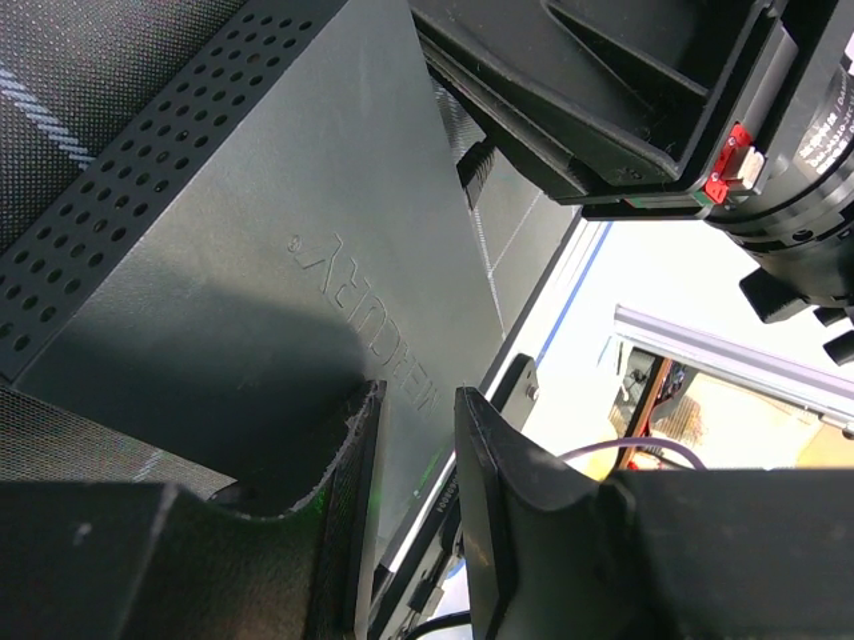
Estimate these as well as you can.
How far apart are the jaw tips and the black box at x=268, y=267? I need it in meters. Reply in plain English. Distance from the fingertips to the black box at x=268, y=267: 0.063 m.
